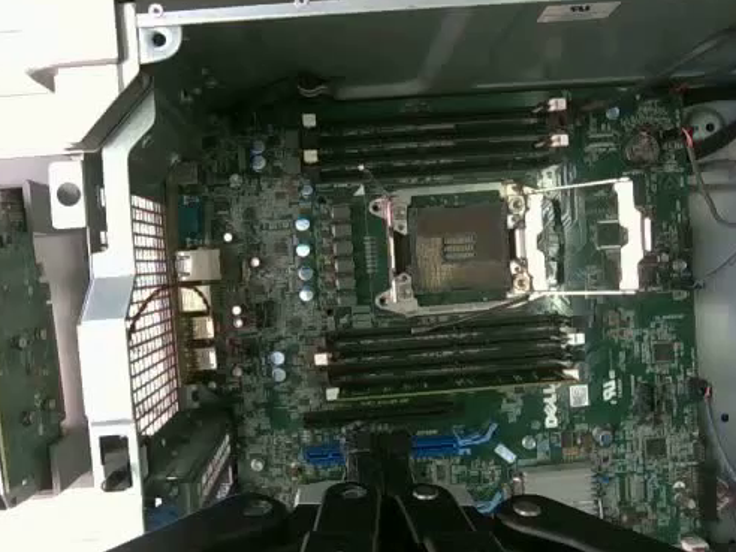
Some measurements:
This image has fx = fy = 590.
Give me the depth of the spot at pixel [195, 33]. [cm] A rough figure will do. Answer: 20 cm
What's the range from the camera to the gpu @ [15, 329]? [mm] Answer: 299 mm
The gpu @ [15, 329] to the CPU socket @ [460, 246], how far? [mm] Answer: 249 mm
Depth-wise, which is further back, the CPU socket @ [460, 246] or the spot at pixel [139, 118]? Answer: the CPU socket @ [460, 246]
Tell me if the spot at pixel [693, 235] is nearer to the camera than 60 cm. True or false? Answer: true
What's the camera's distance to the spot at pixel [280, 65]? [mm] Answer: 283 mm
